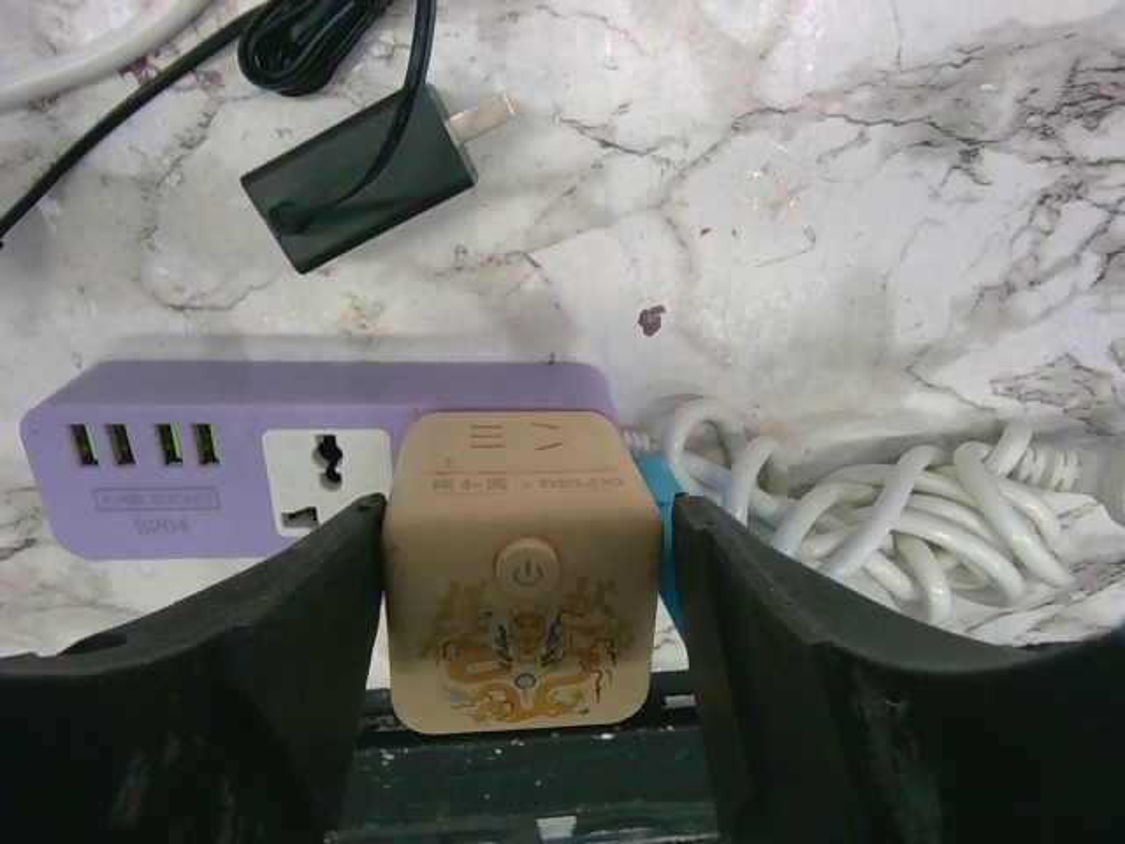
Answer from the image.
Question: Considering only the vertical axis of the image, is the black rectangular plug adapter down or up from the purple plastic power strip?
[A] up
[B] down
Answer: A

Question: From what you can see, is the beige cube-shaped socket block at pixel (524, 531) narrow enough to fit between fingers opened to 80 mm?
[A] No
[B] Yes
Answer: B

Question: Is the beige cube-shaped socket block at pixel (524, 531) on the right-hand or left-hand side of the purple plastic power strip in this picture?
[A] right
[B] left
Answer: A

Question: The beige cube-shaped socket block at pixel (524, 531) stays where it is. Does the black rectangular plug adapter need to move up or down in the image to get there?
[A] down
[B] up
Answer: A

Question: Keeping the purple plastic power strip where it is, which way must the black rectangular plug adapter be moved to reach it, right or left?
[A] right
[B] left
Answer: B

